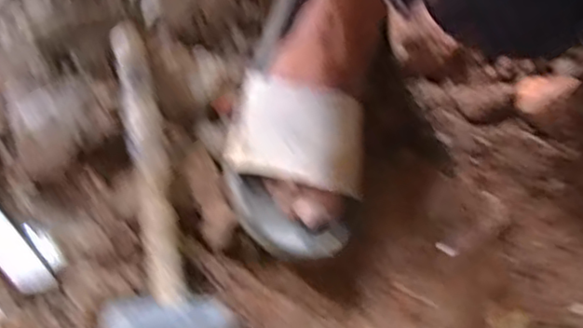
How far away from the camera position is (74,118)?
22.74 inches

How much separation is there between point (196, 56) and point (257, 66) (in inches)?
3.62

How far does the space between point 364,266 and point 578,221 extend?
0.187 m

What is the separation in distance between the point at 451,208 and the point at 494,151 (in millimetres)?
61

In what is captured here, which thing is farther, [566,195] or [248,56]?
[248,56]

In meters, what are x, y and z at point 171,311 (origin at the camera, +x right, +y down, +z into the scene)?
(-0.093, 0.115, 0.496)

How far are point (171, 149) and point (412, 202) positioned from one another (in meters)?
0.218

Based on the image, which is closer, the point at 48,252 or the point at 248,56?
the point at 48,252

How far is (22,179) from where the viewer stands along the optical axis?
57.9 centimetres

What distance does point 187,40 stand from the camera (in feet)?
2.033

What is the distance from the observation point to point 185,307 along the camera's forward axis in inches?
19.73

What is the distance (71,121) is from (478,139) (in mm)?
354

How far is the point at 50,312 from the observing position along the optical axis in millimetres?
544

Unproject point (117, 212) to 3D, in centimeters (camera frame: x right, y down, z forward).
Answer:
(-15.1, 4.4, 56.6)

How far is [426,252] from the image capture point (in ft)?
1.780

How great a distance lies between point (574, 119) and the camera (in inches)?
22.02

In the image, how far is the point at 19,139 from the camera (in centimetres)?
58.7

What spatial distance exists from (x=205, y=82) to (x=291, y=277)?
198 millimetres

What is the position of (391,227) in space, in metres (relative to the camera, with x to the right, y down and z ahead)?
(0.087, 0.056, 0.554)

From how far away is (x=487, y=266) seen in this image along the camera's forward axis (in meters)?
0.537
